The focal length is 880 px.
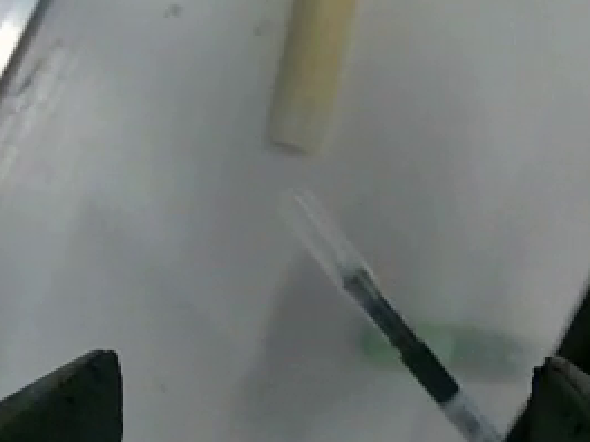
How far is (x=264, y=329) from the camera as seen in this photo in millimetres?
403

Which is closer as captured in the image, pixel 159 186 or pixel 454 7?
pixel 159 186

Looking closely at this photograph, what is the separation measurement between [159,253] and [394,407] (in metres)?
0.146

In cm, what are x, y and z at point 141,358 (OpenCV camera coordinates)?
(-6.5, 5.9, 37.6)

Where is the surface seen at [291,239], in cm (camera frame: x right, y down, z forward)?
(-0.1, 0.9, 40.7)

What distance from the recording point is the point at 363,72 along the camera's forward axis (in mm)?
422

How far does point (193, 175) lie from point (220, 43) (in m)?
0.059

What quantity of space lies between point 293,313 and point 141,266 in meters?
0.076

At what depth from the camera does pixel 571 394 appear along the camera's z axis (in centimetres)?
12.0

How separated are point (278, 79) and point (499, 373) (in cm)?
20.0

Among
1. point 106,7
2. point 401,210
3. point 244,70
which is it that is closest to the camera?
point 106,7

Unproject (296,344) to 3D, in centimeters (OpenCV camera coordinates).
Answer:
(0.1, 5.8, 41.0)

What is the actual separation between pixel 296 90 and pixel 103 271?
11.7 cm

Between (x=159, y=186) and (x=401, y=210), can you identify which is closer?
(x=159, y=186)

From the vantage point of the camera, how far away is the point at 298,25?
1.310ft

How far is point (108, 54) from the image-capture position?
366mm

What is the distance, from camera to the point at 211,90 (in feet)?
1.269

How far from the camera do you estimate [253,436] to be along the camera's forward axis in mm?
402

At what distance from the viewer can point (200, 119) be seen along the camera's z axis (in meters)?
0.385

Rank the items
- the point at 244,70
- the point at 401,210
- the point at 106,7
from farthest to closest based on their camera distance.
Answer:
the point at 401,210 → the point at 244,70 → the point at 106,7

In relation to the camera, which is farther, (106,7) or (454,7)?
(454,7)

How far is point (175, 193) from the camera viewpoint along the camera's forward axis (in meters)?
0.381

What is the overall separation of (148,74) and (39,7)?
0.162 ft
